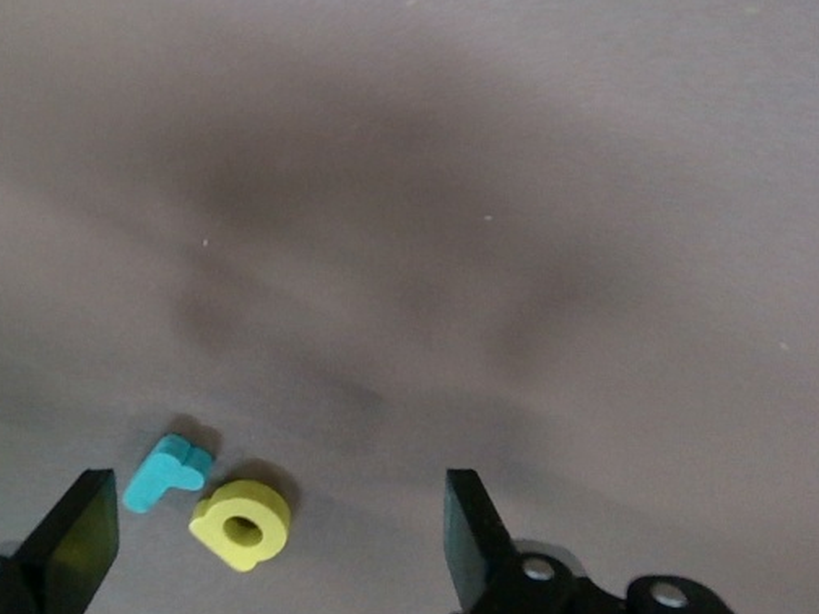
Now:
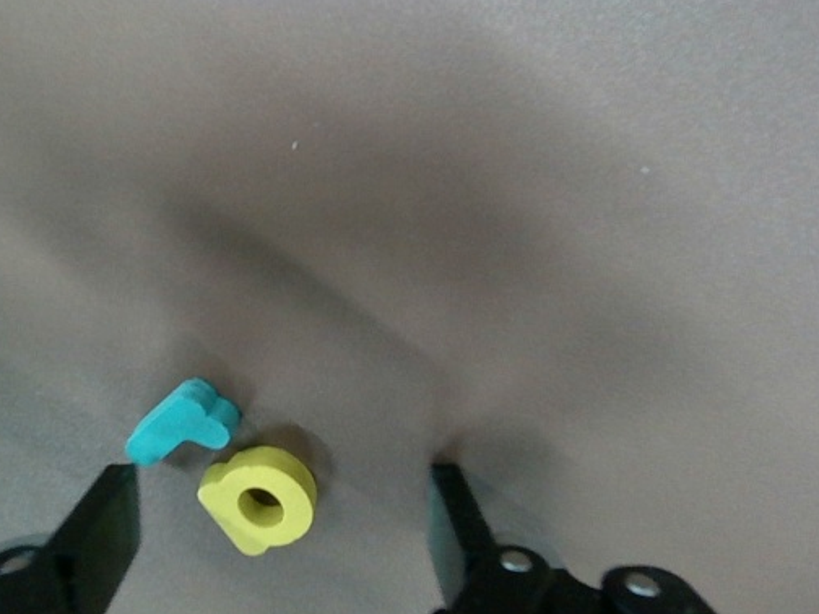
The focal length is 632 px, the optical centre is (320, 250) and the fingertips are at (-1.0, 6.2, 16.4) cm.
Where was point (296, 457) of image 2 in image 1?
[267, 485]
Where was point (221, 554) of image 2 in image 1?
[213, 575]
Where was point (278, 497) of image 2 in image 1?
[255, 521]
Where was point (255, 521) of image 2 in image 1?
[240, 543]
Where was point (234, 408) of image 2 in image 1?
[207, 454]
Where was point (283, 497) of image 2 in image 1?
[259, 520]
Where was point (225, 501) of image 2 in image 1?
[212, 529]
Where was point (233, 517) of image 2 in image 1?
[221, 542]
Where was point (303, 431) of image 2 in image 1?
[267, 463]
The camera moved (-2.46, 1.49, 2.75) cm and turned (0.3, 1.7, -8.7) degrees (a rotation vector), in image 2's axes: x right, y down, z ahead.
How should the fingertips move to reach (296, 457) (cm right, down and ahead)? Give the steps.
Same point in image 1: (267, 485)
Lens distortion: small
With the camera's turn undone = (267, 485) rotated by (-0.3, -1.7, 8.7) degrees = (213, 477)
Disparity in x = 213 - 296 = -83 px
Pixels from centre = 213 - 320 = -107 px
Depth = (focal length * move right - pixels from centre * move ahead) / disparity = (632 * (-2.46) - (-107) * 2.75) / (-83) = (-1554.72 - (-294.25)) / (-83) = -1260.47 / (-83) = 15.2 cm
Right of the camera = (x - centre x) * depth / focal length = (296 - 320) * 15.2 / 632 = -0.6 cm
Down from the camera = (y - centre y) * depth / focal length = (457 - 250) * 15.2 / 632 = 5.0 cm
From the fingertips = (right, down, depth) - fingertips = (-0.6, 5.0, 15.2) - (-1.0, 6.2, 16.4) = (0.4, -1.2, -1.2) cm
Is that point where the fingertips would close? maybe
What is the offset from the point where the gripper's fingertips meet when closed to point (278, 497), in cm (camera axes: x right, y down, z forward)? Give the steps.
Same point in image 1: (255, 521)
Lens distortion: small
With the camera's turn undone = (255, 521) rotated by (-0.3, -1.7, 8.7) degrees = (195, 512)
Disparity in x = 195 - 278 = -83 px
Pixels from centre = 195 - 320 = -125 px
Depth = (focal length * move right - pixels from centre * move ahead) / disparity = (632 * (-2.46) - (-125) * 2.75) / (-83) = (-1554.72 - (-343.75)) / (-83) = -1210.97 / (-83) = 14.6 cm
Right of the camera = (x - centre x) * depth / focal length = (278 - 320) * 14.6 / 632 = -1.0 cm
Down from the camera = (y - centre y) * depth / focal length = (497 - 250) * 14.6 / 632 = 5.7 cm
From the fingertips = (right, down, depth) - fingertips = (-1.0, 5.7, 14.6) - (-1.0, 6.2, 16.4) = (0.0, -0.5, -1.8) cm
Is that point where the fingertips would close? yes
